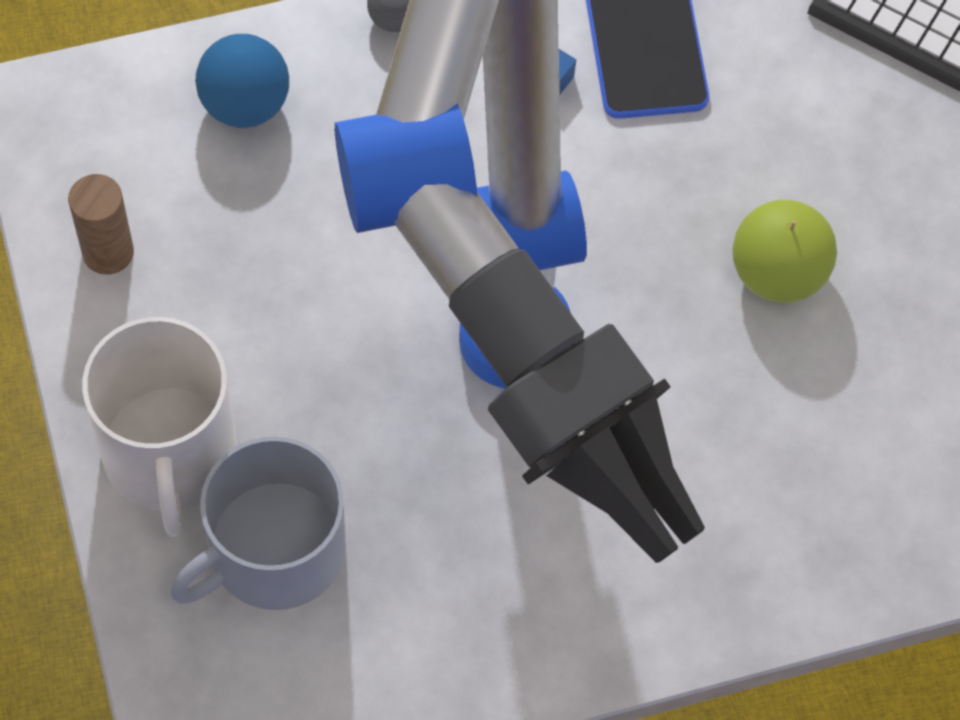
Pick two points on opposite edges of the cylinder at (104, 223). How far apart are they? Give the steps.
True size ≈ 3.4 cm
Edges: (76, 230), (126, 218)
Size in pixels = √((126 - 76)² + (230 - 218)²) = 51 px
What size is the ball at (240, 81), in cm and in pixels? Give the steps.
True size ≈ 6.5 cm
Edges: (209, 113), (275, 47)
Size in pixels = √((275 - 209)² + (113 - 47)²) = 93 px
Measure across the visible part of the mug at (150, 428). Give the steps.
True size ≈ 8.8 cm
Edges: (98, 444), (230, 405)
Size in pixels = √((230 - 98)² + (444 - 405)²) = 138 px
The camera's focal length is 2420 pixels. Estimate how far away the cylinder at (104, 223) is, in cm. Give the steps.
Distance from the camera = focal length × true size / size in pixels = 2420 × 3.4 / 51 = 161.3 cm
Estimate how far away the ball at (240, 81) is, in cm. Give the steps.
Distance from the camera = focal length × true size / size in pixels = 2420 × 6.5 / 93 = 169.1 cm
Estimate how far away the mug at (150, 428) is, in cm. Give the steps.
Distance from the camera = focal length × true size / size in pixels = 2420 × 8.8 / 138 = 154.3 cm
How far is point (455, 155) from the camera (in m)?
1.231
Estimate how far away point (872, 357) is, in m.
1.678
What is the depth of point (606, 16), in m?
1.776
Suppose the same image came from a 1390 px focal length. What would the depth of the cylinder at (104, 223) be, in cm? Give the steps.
Distance from the camera = focal length × true size / size in pixels = 1390 × 3.4 / 51 = 92.7 cm
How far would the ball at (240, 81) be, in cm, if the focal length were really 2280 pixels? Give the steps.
Distance from the camera = focal length × true size / size in pixels = 2280 × 6.5 / 93 = 159.4 cm
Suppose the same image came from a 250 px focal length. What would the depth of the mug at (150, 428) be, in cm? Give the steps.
Distance from the camera = focal length × true size / size in pixels = 250 × 8.8 / 138 = 15.9 cm
